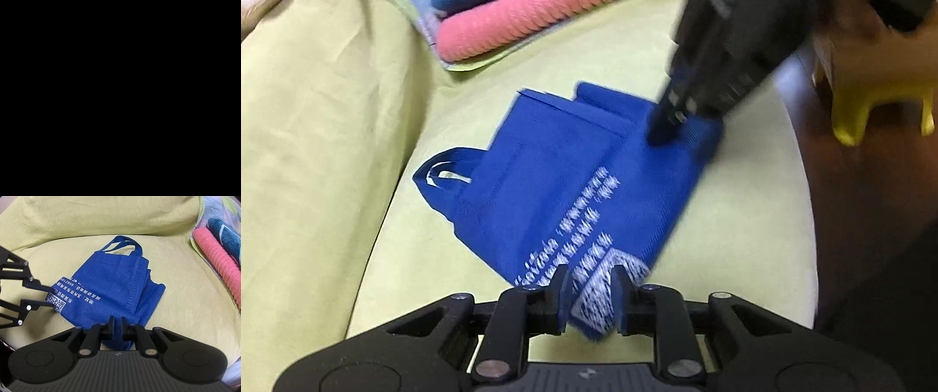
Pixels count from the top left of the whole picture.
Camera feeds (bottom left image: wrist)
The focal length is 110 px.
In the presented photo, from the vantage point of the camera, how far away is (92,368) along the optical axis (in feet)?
0.149

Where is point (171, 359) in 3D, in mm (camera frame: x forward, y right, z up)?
(50, 27, -33)

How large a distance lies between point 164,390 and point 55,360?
55 millimetres

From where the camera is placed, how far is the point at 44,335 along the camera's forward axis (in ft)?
0.532

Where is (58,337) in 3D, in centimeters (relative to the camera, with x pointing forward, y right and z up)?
(7.3, -4.9, -3.0)

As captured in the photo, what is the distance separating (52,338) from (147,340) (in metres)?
0.069

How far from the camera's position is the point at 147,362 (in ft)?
0.166

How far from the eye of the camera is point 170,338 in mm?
79

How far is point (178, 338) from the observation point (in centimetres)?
7.3

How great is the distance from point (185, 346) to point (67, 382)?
0.069m

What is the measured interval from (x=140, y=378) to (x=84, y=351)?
0.037 metres

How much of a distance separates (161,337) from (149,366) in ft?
0.105

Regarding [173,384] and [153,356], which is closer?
[173,384]

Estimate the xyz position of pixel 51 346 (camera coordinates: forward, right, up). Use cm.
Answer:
(5.8, -4.5, -3.1)

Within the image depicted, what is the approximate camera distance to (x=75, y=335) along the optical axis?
3.04 inches

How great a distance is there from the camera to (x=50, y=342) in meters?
0.061

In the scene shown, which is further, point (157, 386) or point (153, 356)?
point (153, 356)

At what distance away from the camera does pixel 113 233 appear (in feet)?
1.627

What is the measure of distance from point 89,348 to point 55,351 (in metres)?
0.022

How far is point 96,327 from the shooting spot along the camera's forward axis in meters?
0.096
